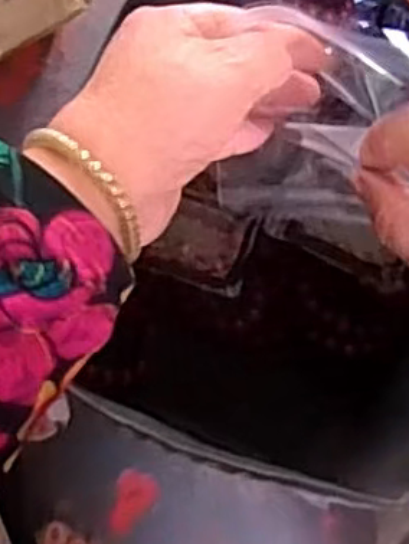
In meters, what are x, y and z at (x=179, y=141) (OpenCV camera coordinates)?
(-0.008, -0.043, 0.294)

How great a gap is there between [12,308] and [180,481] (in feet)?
1.74

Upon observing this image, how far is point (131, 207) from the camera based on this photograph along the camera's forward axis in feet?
0.95

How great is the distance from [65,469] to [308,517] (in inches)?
8.07

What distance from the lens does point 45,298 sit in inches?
10.67

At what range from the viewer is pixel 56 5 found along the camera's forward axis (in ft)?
2.22

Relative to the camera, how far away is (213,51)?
0.994 ft

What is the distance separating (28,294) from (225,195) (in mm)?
488

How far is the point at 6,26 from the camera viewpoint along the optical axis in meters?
0.67

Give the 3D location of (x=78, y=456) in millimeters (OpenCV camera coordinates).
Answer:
(-105, 151, 760)

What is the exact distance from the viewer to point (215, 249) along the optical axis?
2.470 ft

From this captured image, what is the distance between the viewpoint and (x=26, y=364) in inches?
10.88

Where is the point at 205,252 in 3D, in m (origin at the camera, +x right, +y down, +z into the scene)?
(0.000, -0.017, 0.752)

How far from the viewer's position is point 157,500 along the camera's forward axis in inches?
30.09

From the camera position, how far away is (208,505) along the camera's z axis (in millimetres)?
778
